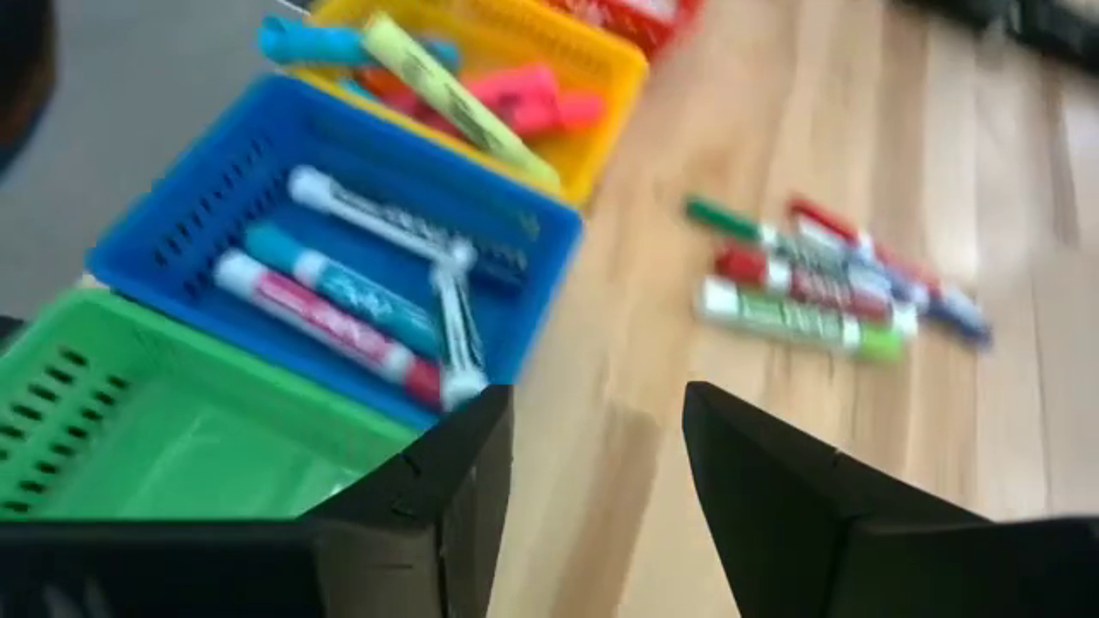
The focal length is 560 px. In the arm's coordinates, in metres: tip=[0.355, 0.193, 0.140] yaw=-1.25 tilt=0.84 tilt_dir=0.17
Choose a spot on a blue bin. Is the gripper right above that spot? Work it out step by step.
Blue bin: at (208, 241)
Spot straight below the gripper: (520, 518)
Error right in the picture ~ -0.141 m
Error up in the picture ~ 0.104 m
Picture right, in the arm's axes = (cos(yaw), sin(yaw)) = (cos(-1.25), sin(-1.25)) = (0.315, -0.949)
Picture up, in the arm's axes = (-sin(yaw), cos(yaw)) = (0.949, 0.315)
Move = error right * picture right + error up * picture up = -0.141 * (0.315, -0.949) + 0.104 * (0.949, 0.315) = (0.054, 0.167) m
Goal = tip + move = (0.355, 0.193) + (0.054, 0.167) = (0.409, 0.360) m
Distance to move = sqrt(0.054**2 + 0.167**2) = 0.176 m
Lined up (within 0.02 m)? 0.176 >= 0.02, so no
